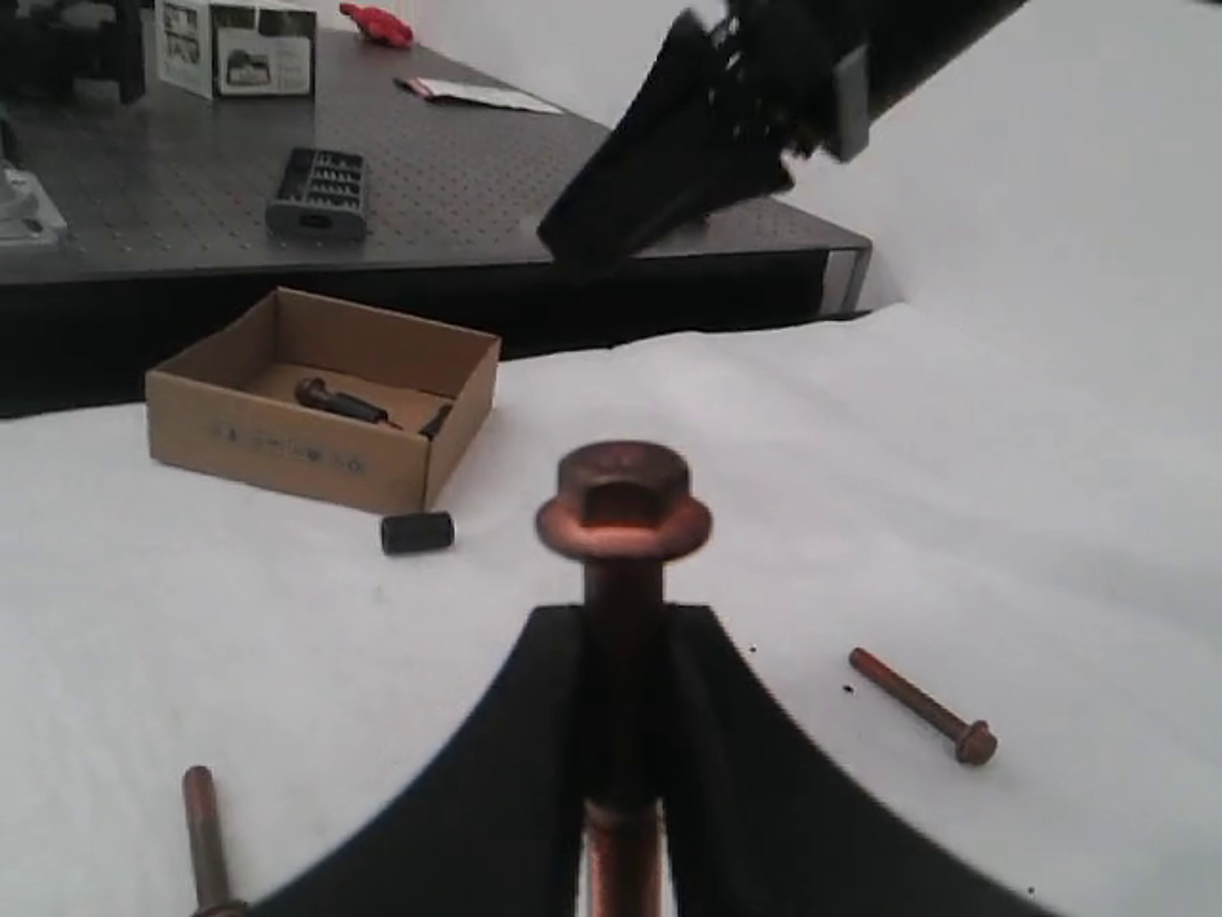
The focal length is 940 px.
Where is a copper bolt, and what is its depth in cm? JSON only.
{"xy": [623, 520], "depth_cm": 10.0}
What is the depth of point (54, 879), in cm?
28.5
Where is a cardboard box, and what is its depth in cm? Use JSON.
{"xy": [287, 446], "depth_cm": 46.9}
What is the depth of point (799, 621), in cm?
45.5
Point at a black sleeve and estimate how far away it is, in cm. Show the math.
Position in the image: (417, 532)
Endpoints: (380, 537), (455, 529)
Span in the image = √((455 − 380)² + (537 − 529)²) = 75 px
Physical span ≈ 3.6 cm
Depth = focal length × physical span ÷ span in the image = 940 × 3.6 ÷ 75 = 45.1 cm
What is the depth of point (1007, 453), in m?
0.661
